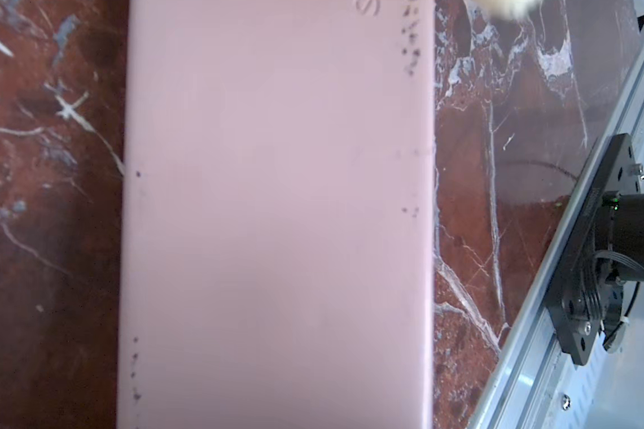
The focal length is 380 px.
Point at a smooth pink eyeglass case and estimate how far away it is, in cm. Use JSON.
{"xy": [276, 412], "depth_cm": 7.9}
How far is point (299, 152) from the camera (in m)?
0.08
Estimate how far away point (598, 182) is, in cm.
30.9
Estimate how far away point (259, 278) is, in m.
0.08
